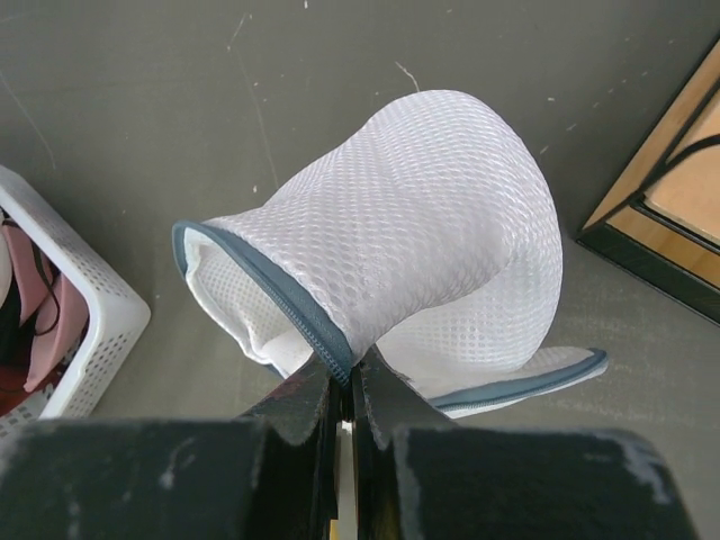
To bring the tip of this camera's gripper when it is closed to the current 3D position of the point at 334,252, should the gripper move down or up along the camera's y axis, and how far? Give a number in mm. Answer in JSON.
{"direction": "up", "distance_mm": 26}

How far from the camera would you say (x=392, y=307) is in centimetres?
13.1

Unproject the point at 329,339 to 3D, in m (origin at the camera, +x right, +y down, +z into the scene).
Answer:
(-0.008, 0.017, 0.112)

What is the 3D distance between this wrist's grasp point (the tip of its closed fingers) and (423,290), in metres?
0.029

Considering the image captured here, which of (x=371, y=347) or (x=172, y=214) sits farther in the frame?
(x=172, y=214)

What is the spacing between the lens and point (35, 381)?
0.438m

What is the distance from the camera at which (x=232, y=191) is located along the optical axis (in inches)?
17.64

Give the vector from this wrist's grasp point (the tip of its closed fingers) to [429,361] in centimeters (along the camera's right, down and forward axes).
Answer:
(3.3, 1.7, 3.6)

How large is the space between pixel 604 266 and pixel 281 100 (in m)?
0.328

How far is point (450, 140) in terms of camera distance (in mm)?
175

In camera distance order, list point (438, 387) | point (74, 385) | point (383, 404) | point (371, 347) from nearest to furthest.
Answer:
1. point (383, 404)
2. point (371, 347)
3. point (438, 387)
4. point (74, 385)

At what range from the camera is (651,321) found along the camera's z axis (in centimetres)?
33.0

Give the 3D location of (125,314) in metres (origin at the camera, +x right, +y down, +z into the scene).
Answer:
(-0.223, 0.039, 0.416)

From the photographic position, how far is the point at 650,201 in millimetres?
186

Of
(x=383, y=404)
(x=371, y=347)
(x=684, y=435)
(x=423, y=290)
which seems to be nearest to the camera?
(x=383, y=404)

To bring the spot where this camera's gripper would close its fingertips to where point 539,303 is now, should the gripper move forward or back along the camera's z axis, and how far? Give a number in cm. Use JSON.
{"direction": "forward", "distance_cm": 2.9}

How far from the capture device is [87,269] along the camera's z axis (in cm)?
42.3

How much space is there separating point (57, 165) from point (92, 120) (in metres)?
0.073

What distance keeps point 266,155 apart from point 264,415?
0.395m

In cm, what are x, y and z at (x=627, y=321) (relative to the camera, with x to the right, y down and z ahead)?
(20.5, 3.6, 33.5)

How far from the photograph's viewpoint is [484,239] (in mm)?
156

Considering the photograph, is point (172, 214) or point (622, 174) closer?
point (622, 174)

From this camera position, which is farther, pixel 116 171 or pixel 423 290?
pixel 116 171

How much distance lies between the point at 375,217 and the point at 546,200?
0.074 m

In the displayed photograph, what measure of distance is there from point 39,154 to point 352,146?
0.537m

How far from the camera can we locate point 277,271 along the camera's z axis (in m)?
0.120

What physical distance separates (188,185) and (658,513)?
0.492m
